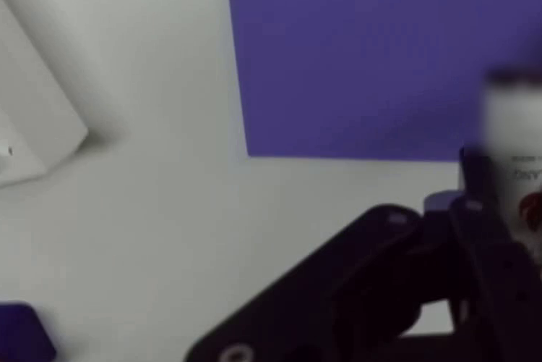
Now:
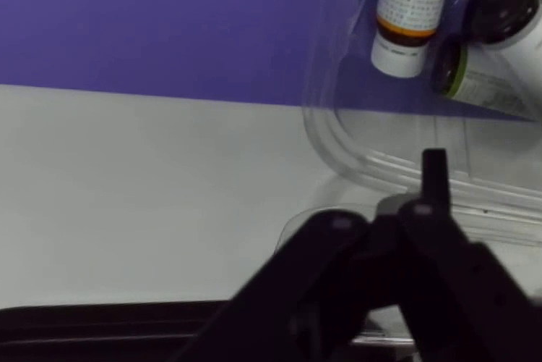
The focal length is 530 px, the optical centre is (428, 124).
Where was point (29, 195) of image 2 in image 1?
[294, 249]
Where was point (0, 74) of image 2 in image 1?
[301, 153]
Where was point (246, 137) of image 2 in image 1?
hidden
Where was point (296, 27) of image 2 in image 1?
hidden
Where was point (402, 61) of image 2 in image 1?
out of view
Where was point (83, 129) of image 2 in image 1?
[349, 193]
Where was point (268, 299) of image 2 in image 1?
on the gripper
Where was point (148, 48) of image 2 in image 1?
[413, 127]
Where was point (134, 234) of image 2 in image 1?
hidden
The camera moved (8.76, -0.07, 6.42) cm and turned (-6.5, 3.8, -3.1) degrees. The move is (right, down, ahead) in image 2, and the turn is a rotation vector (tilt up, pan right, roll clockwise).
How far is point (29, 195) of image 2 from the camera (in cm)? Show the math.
Same point in image 1: (294, 249)
Lens distortion: small
With the camera's turn undone = (294, 249) rotated by (6.5, -3.8, 3.1) degrees = (254, 180)
Shift in x = 254 - 29 = 225 px
Pixels from centre = 254 - 428 = -174 px
Depth = (focal length × move right - pixels from centre × move ahead) / shift = (530 × 8.76 - (-174) × 6.42) / 225 = (4642.8 - (-1117.08)) / 225 = 5759.88 / 225 = 25.6 cm
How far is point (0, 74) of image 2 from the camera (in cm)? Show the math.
Same point in image 1: (301, 153)
Lens distortion: small
With the camera's turn undone = (301, 153) rotated by (6.5, -3.8, 3.1) degrees = (263, 85)
Shift in x = 263 - 0 = 263 px
Pixels from centre = 263 - 428 = -165 px
Depth = (focal length × move right - pixels from centre × move ahead) / shift = (530 × 8.76 - (-165) × 6.42) / 263 = (4642.8 - (-1059.3)) / 263 = 5702.1 / 263 = 21.7 cm
